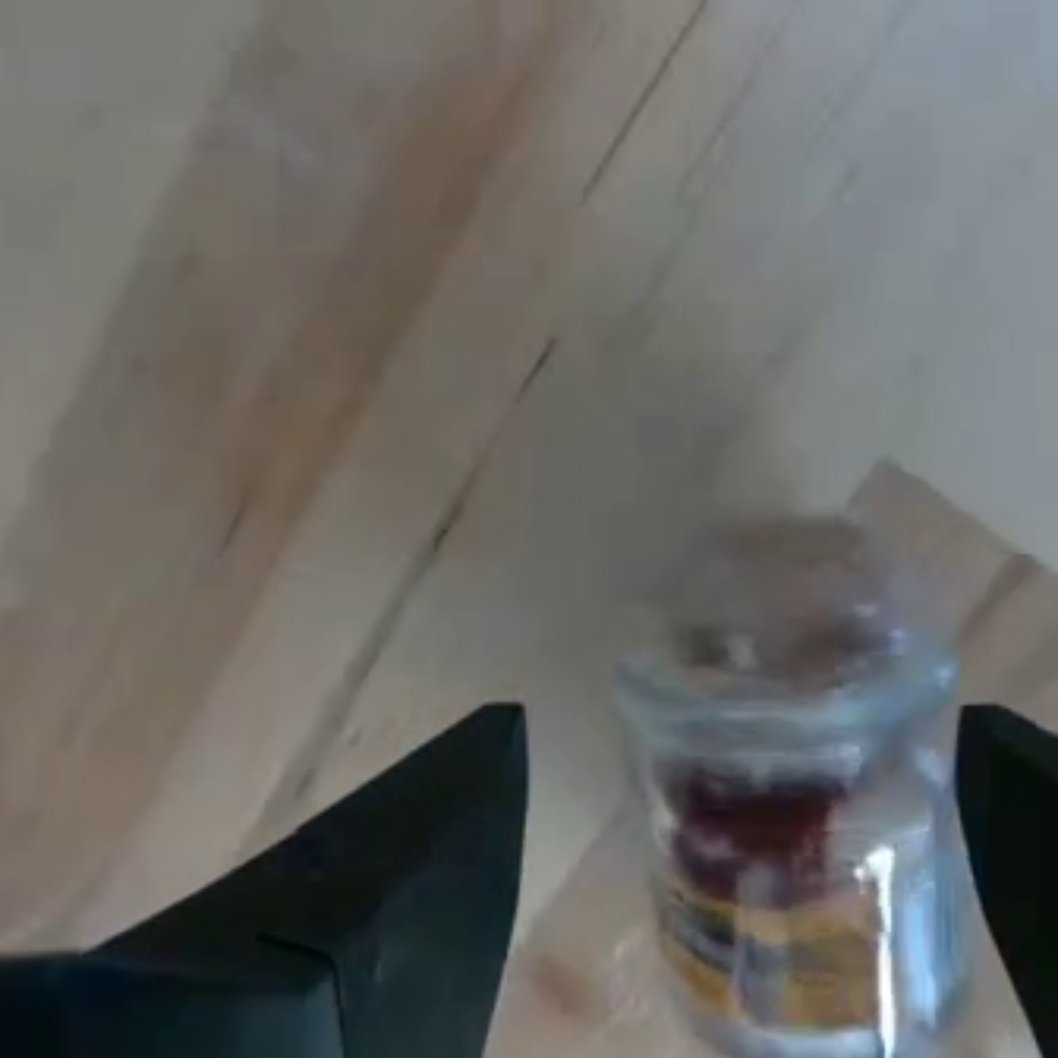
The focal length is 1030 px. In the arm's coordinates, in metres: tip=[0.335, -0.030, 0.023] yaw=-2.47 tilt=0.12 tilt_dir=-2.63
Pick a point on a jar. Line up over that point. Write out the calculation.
Jar: pixel (839, 839)
Spot straight below the gripper: (705, 628)
Offset right in the picture ≈ 0.012 m
Offset up in the picture ≈ -0.014 m
Picture right, in the arm's axes = (cos(yaw), sin(yaw)) = (cos(-2.47), sin(-2.47)) = (-0.783, -0.622)
Picture up, in the arm's axes = (-sin(yaw), cos(yaw)) = (0.622, -0.783)
Move = offset right * picture right + offset up * picture up = 0.012 * (-0.783, -0.622) + (-0.014) * (0.622, -0.783) = (-0.018, 0.003) m
New position = tip + move = (0.335, -0.030) + (-0.018, 0.003) = (0.317, -0.027) m
Length of the move = sqrt((-0.018)^2 + 0.003^2) = 0.018 m
Lined up already (within 0.02 m)? 0.018 < 0.02, so yes
